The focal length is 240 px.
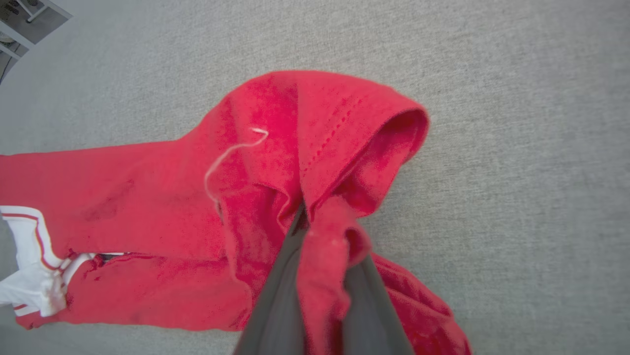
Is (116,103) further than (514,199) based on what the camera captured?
Yes

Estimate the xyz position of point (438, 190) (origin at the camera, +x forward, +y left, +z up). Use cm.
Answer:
(12.5, -6.5, -0.8)

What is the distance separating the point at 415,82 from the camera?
0.453 feet

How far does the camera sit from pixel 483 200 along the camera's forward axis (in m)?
0.118

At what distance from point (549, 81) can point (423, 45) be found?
0.217ft

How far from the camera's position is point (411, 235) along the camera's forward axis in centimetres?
12.7

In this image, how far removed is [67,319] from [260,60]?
0.286m

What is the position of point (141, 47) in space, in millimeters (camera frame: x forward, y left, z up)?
(238, 175, 130)

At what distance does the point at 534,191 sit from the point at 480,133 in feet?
0.121

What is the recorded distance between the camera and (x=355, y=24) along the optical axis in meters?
0.159

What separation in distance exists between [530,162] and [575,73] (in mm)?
51

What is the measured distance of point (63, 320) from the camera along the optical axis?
0.210 m

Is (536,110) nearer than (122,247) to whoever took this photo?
Yes

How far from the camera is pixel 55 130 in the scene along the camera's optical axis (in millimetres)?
266

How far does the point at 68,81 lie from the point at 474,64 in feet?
1.394

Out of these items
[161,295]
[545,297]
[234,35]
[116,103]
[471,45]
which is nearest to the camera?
[545,297]

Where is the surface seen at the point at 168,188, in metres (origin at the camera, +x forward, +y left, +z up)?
(0.170, 0.103, -0.009)

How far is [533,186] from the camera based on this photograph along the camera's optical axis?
113 millimetres

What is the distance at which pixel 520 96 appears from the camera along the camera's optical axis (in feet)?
0.393

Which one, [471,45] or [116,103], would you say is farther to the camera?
[116,103]

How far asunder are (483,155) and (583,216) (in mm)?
50

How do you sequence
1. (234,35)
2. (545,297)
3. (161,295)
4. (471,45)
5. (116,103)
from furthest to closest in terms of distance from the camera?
(116,103), (234,35), (161,295), (471,45), (545,297)

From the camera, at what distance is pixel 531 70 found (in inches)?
4.73
